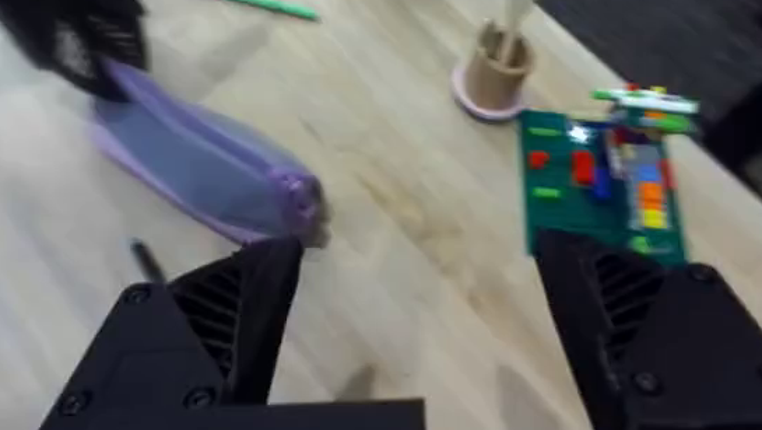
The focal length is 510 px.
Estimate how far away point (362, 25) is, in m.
0.564
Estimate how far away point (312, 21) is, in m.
0.556
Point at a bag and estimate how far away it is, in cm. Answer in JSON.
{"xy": [209, 160], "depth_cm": 38.2}
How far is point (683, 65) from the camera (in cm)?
175.6
